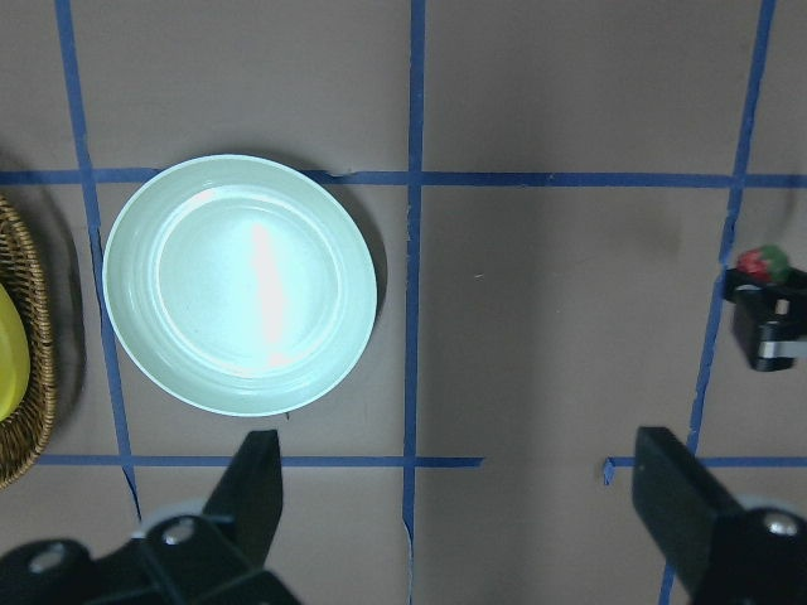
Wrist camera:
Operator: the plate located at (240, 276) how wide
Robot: I'd estimate 19.7 cm.
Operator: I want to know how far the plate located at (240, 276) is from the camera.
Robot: Depth: 44.6 cm.
